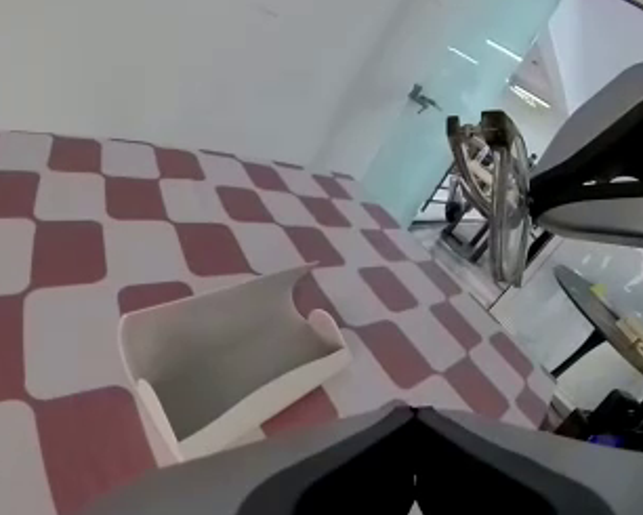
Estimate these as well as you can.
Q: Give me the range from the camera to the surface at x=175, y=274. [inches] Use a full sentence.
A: In camera coordinates, the surface at x=175, y=274 has a depth of 11.9 in.
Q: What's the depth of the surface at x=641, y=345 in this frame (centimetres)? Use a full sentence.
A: The z-distance from the camera to the surface at x=641, y=345 is 91.4 cm.
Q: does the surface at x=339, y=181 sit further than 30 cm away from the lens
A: Yep.
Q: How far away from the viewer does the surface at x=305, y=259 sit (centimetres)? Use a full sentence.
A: Along the camera's viewing axis, the surface at x=305, y=259 is 40.8 cm out.
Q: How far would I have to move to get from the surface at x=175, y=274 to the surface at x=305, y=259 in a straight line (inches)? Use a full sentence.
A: From the surface at x=175, y=274 to the surface at x=305, y=259 it is 6.3 in.
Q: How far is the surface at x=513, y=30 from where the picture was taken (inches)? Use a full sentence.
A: From the lens, the surface at x=513, y=30 is about 52.9 in away.
